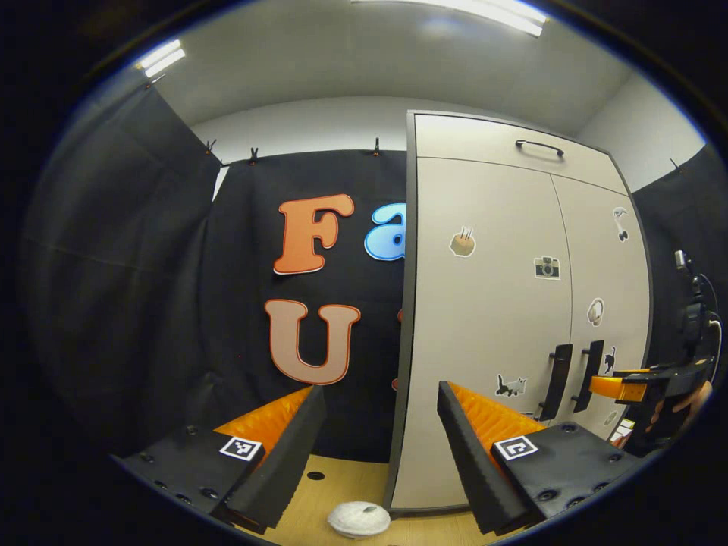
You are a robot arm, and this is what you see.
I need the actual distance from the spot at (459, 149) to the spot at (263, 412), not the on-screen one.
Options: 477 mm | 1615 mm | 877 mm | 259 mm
477 mm
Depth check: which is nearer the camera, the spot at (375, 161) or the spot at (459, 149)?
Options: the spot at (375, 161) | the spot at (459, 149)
the spot at (459, 149)
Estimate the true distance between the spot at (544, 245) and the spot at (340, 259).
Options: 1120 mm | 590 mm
590 mm
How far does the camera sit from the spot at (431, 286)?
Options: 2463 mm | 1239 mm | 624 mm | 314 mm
314 mm
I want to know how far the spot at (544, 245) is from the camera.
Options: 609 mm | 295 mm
295 mm
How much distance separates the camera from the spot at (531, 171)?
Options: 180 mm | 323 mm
323 mm
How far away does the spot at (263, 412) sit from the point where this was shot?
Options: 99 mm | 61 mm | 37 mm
99 mm
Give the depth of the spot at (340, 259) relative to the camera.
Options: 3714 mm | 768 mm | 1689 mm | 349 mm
768 mm
